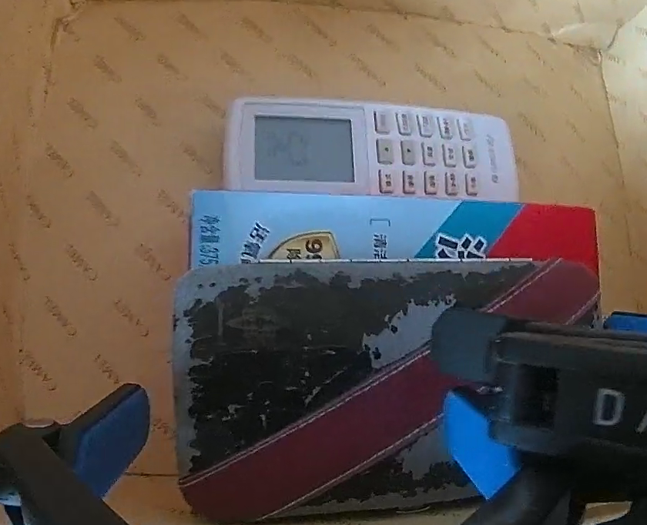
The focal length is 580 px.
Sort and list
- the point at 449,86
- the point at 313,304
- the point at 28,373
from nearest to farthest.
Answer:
the point at 313,304
the point at 28,373
the point at 449,86

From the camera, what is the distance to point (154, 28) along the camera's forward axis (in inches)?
10.10

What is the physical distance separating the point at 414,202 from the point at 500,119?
0.283 feet

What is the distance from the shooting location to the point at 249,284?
16.7cm

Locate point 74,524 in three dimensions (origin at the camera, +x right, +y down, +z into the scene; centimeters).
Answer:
(-3.3, 3.5, 6.6)

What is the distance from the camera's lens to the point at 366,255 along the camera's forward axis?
19.6cm

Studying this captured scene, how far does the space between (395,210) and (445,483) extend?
0.09 meters

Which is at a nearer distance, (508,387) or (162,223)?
(508,387)

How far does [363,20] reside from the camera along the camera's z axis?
27.9 cm

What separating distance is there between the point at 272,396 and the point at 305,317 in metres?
0.03

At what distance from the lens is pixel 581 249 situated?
215mm

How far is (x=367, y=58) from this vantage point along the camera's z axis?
274 millimetres

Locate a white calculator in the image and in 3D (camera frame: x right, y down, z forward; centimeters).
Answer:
[369, 151], at (1.9, -4.6, 23.7)

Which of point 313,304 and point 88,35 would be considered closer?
point 313,304

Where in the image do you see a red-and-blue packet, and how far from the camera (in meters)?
(396, 235), 0.199 meters

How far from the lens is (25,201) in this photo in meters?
0.23

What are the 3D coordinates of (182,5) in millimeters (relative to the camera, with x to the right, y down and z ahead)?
(-70, -129, 262)

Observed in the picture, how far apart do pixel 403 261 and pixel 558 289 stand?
58mm

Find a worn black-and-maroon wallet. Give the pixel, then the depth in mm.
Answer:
(326, 386), 165 mm

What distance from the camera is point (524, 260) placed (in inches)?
7.62
